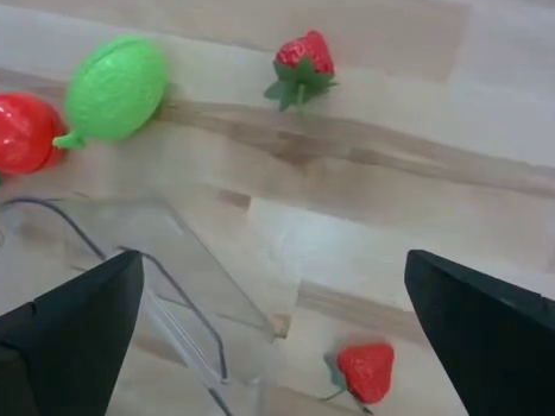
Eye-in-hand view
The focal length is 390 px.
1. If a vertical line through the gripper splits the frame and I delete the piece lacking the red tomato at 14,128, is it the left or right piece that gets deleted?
Right.
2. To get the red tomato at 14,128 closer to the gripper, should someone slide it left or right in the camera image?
Right.
